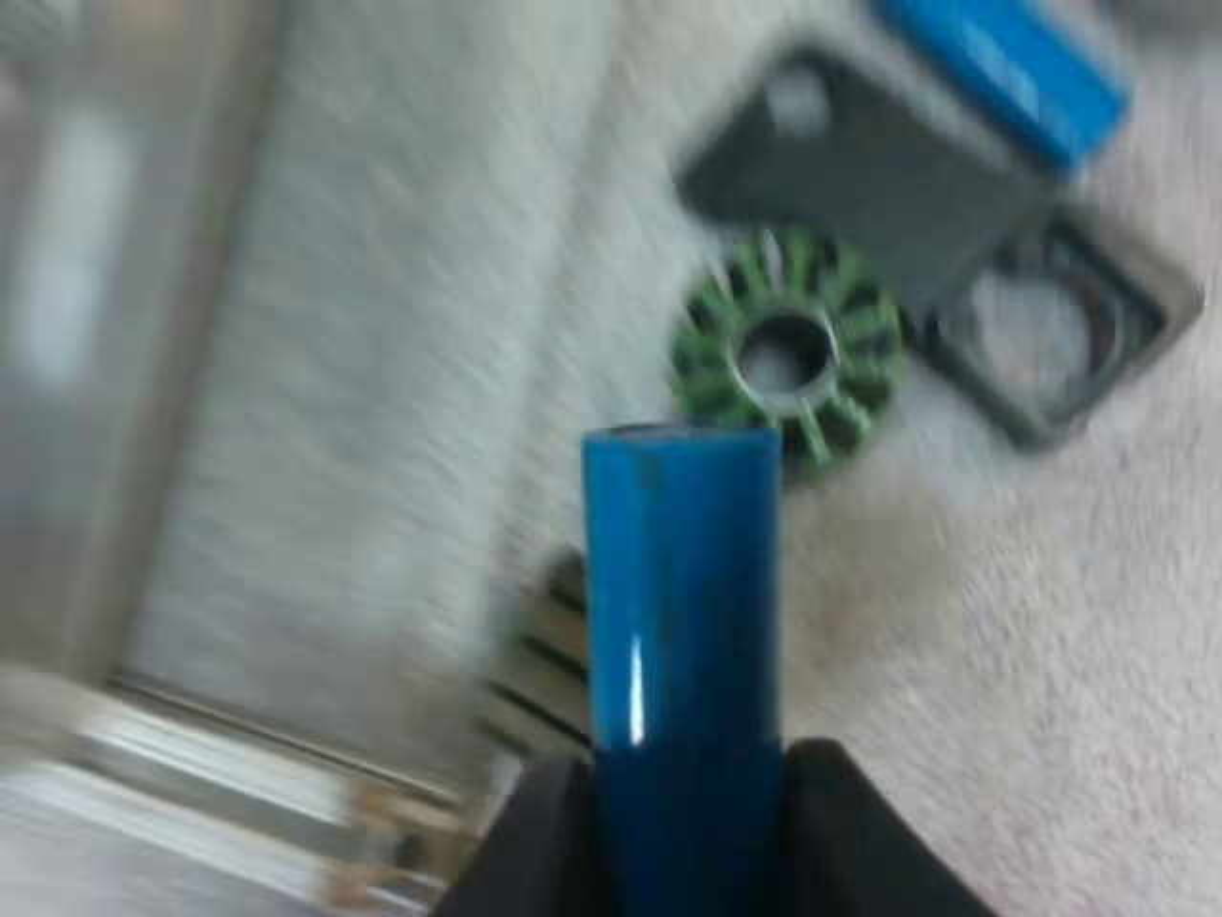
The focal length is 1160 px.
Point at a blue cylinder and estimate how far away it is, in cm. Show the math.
Pixel: (680, 501)
Edges: (592, 672), (777, 670)
Size in pixels = sqrt((777 - 592)^2 + (672 - 670)^2) = 185 px
Physical size ≈ 1.3 cm
Depth = focal length * physical size / size in pixels = 1160 * 1.3 / 185 = 8.2 cm
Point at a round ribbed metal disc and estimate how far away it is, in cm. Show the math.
Pixel: (791, 291)
Edges: (694, 293), (891, 398)
Size in pixels = sqrt((891 - 694)^2 + (398 - 293)^2) = 223 px
Physical size ≈ 3.6 cm
Depth = focal length * physical size / size in pixels = 1160 * 3.6 / 223 = 18.7 cm
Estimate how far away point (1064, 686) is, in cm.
21.9
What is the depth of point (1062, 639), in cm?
21.9
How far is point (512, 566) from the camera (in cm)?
23.0
